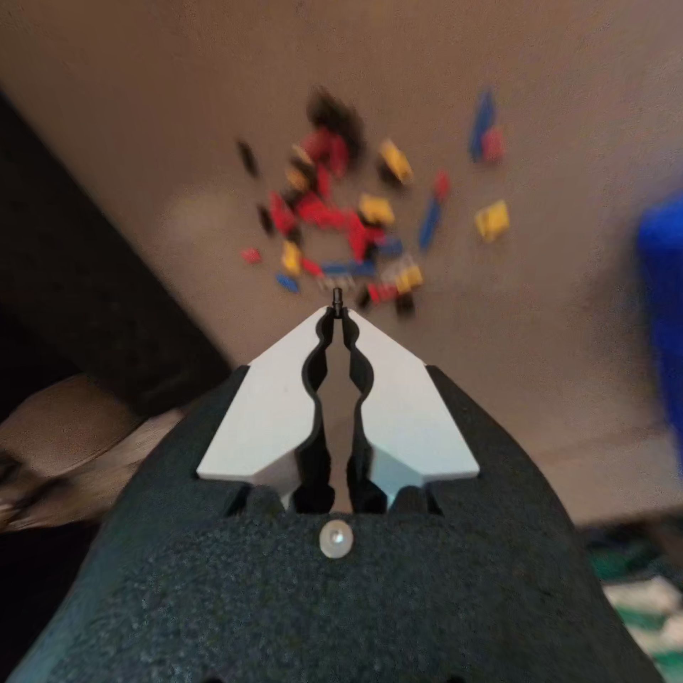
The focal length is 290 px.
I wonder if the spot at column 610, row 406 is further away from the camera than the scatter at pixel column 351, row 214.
Yes

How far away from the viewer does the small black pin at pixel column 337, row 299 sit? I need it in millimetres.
150 mm

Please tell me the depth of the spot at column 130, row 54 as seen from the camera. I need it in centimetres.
14.5 cm

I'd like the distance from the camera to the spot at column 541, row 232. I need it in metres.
0.169 m

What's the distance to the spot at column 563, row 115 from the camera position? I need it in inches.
5.7 in

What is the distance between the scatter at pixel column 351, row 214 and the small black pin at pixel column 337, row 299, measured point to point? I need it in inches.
2.3 in

